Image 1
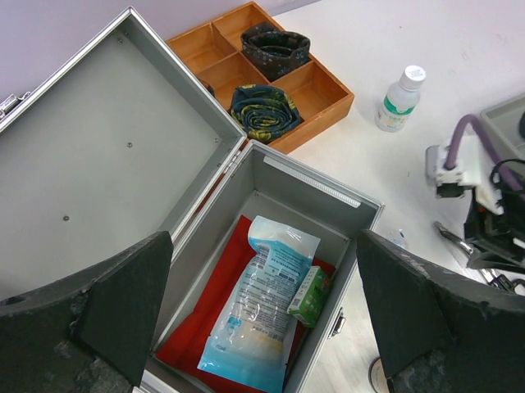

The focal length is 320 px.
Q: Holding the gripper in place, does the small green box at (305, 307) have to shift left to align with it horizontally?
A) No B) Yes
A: B
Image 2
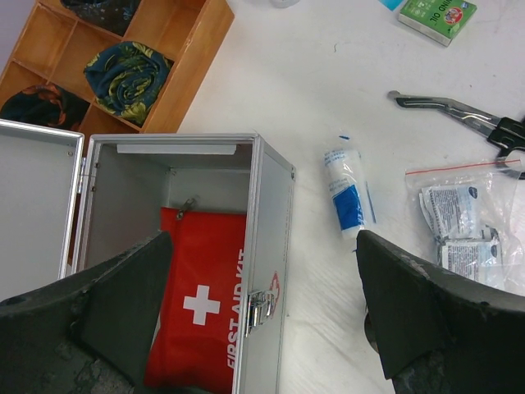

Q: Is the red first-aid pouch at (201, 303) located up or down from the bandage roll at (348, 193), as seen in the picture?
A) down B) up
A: A
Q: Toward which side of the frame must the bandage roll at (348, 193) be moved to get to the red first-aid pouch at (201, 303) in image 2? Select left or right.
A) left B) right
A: A
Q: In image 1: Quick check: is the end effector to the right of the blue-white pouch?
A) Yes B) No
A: A
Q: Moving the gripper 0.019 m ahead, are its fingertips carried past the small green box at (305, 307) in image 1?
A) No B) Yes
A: A
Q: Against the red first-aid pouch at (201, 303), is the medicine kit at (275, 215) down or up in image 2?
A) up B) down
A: A
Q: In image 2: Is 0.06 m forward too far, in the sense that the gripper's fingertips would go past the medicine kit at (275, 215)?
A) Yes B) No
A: B
